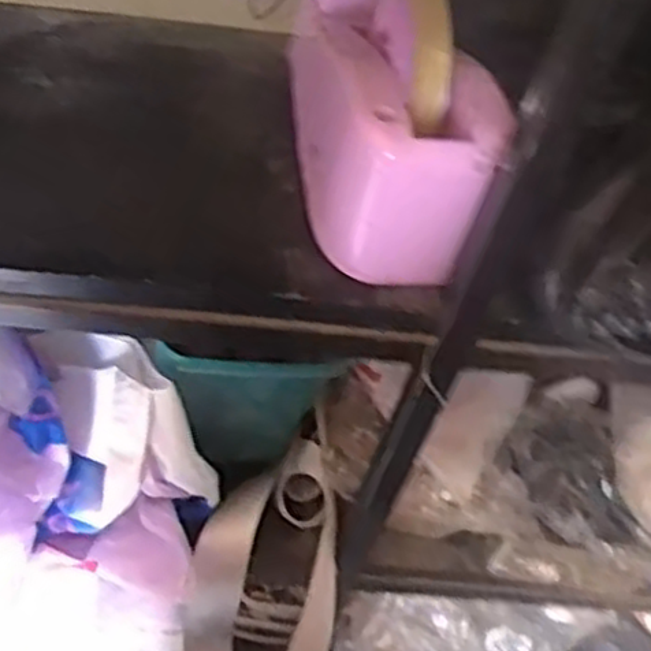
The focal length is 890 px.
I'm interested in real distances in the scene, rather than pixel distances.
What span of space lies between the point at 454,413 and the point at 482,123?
25.8cm

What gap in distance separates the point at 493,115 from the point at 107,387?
31.9 centimetres

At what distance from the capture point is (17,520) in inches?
22.25

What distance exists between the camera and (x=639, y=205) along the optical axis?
0.44 meters

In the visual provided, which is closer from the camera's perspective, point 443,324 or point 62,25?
point 443,324

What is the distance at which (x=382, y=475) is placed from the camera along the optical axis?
1.841ft

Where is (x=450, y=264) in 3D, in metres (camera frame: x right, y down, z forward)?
(0.061, -0.031, 0.450)

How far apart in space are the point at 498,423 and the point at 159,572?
0.24 meters

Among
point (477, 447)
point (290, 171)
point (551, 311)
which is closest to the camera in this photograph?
point (551, 311)

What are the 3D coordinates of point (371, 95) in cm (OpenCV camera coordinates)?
(2.1, -10.5, 40.4)

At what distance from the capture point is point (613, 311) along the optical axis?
0.43 metres

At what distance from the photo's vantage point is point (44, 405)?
0.57 metres

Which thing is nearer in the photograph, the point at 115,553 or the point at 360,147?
the point at 360,147

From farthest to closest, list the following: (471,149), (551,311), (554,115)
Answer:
(551,311) → (471,149) → (554,115)

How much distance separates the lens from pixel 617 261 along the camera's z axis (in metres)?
0.42

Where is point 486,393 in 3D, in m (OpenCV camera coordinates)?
(0.103, 0.041, 0.620)

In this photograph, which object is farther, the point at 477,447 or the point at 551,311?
the point at 477,447

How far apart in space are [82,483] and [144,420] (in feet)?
0.29

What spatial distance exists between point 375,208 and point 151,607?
0.37 m

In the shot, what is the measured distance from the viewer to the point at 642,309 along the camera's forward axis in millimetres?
433

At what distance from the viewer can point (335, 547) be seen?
643 mm

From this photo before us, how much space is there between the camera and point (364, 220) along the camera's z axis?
0.44 m

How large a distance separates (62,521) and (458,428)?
270mm
